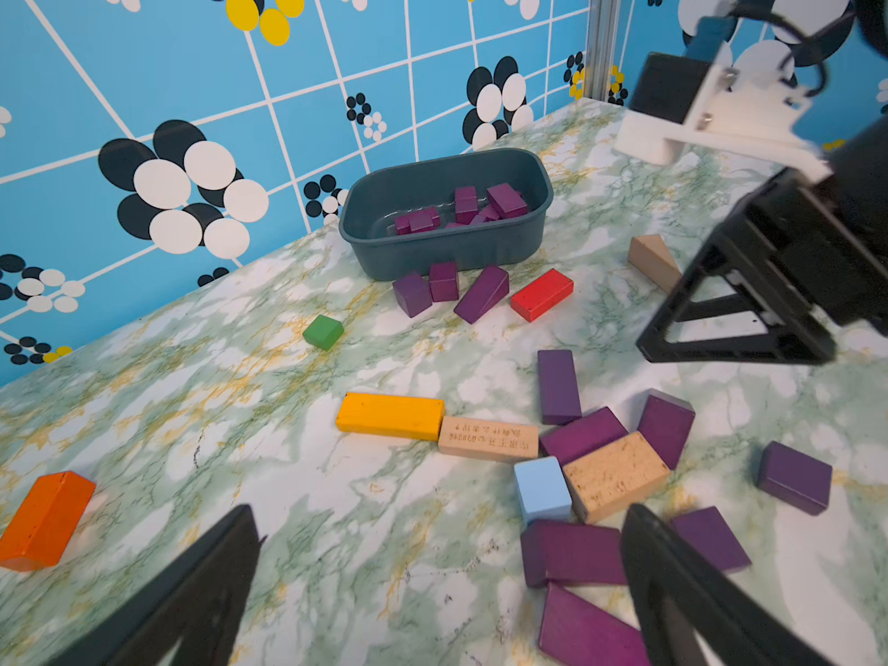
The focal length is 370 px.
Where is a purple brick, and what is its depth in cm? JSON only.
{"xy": [792, 475], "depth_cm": 23.7}
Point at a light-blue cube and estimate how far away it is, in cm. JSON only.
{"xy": [540, 479], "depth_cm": 24.7}
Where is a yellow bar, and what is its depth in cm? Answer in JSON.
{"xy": [370, 414], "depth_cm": 31.7}
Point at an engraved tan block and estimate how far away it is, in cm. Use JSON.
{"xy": [621, 473], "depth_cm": 24.3}
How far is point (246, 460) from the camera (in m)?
0.324
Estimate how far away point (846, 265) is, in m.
0.137
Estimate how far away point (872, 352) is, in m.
0.296
